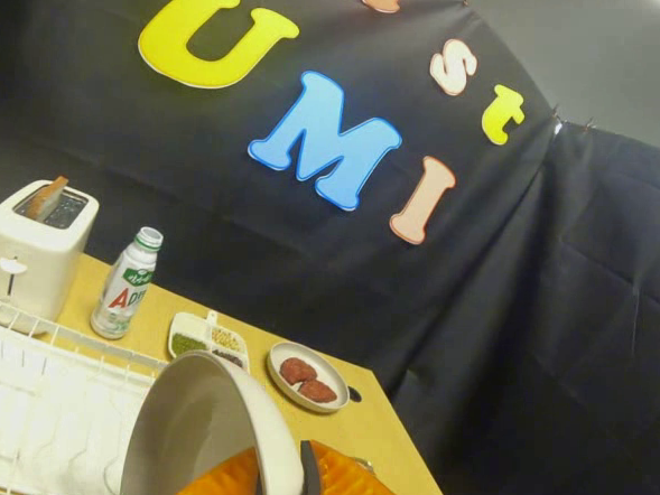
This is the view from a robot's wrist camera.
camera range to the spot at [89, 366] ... 364mm
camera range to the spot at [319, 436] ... 545mm
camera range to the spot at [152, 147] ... 685mm
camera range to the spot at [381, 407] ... 759mm
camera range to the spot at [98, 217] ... 682mm
